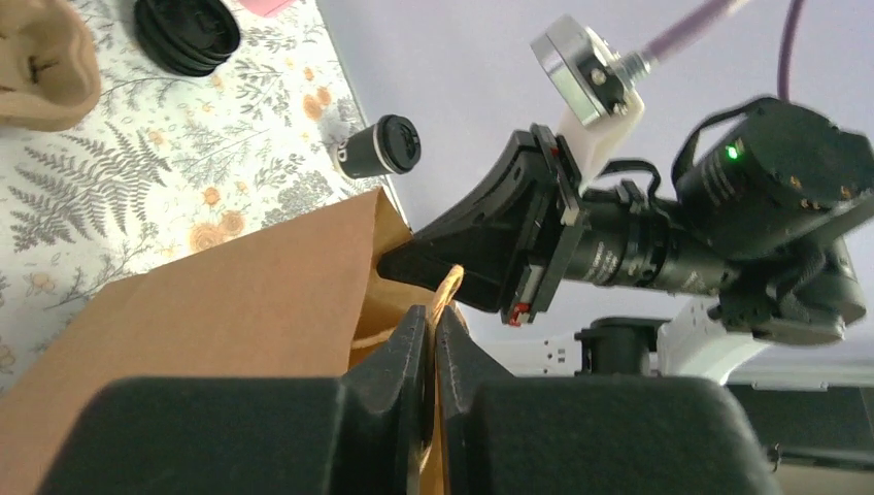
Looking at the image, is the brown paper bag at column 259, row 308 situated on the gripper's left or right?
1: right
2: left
2
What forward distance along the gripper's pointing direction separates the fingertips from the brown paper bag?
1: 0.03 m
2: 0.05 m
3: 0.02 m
2
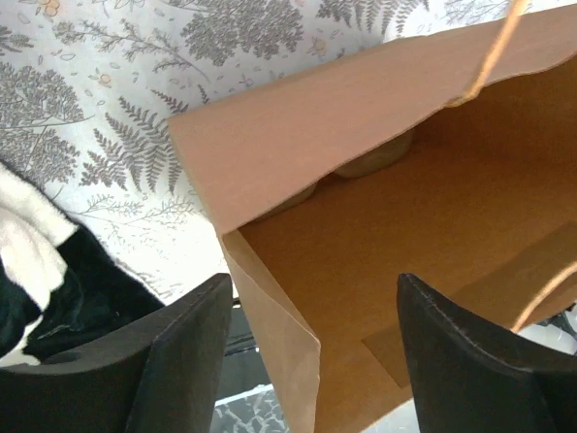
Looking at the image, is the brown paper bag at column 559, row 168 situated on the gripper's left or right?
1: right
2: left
1
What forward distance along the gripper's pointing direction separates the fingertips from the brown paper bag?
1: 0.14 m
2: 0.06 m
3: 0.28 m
1
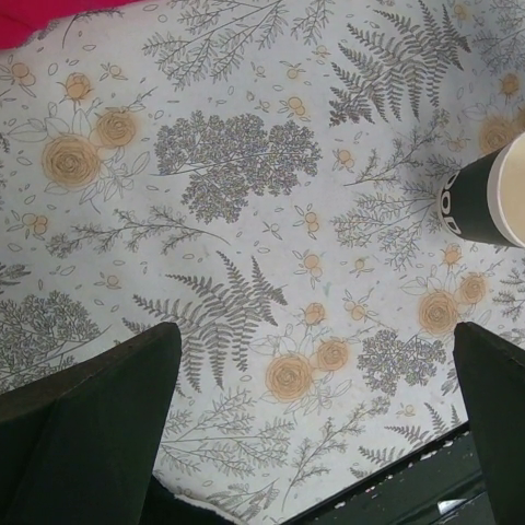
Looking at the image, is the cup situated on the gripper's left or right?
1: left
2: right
2
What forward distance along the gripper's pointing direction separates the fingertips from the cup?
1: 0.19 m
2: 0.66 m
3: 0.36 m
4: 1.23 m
1
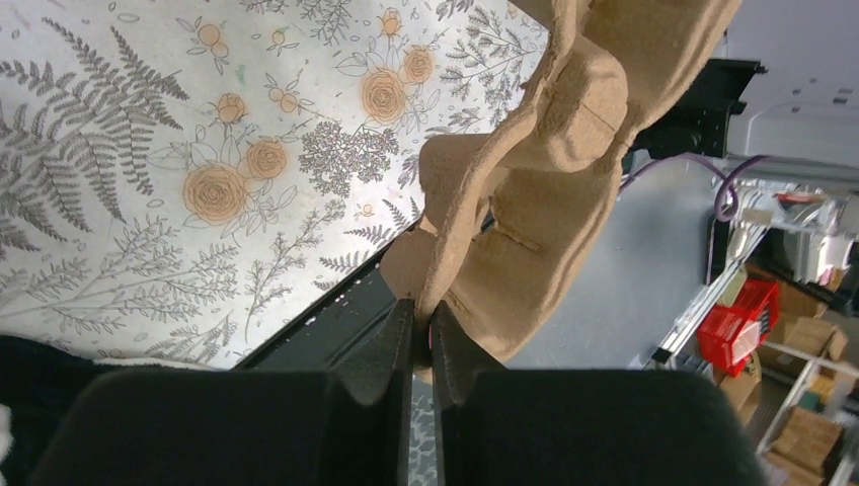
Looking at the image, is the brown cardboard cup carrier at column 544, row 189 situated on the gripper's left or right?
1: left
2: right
2
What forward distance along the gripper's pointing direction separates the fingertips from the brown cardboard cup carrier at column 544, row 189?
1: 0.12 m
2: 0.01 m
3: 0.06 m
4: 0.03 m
3
